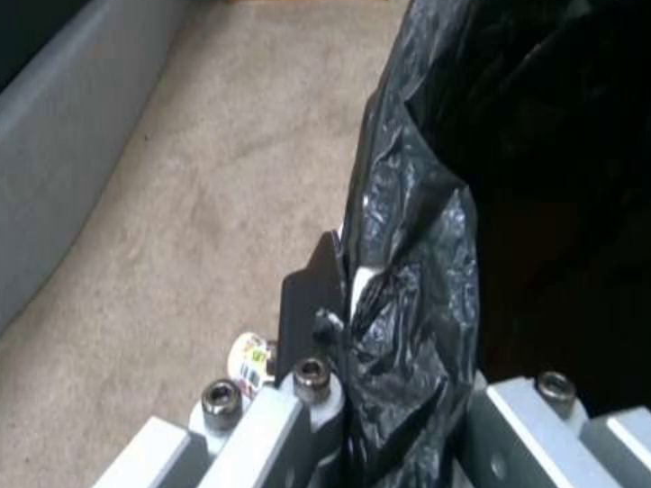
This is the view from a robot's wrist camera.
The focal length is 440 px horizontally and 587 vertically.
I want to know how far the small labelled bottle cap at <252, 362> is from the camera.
Approx. 0.461 meters

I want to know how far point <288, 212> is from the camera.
Approx. 0.663 meters

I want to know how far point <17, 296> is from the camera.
Approx. 0.579 meters

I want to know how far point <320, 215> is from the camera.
Approx. 0.655 meters

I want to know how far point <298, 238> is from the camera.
Approx. 0.632 meters

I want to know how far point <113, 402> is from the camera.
Approx. 0.501 meters

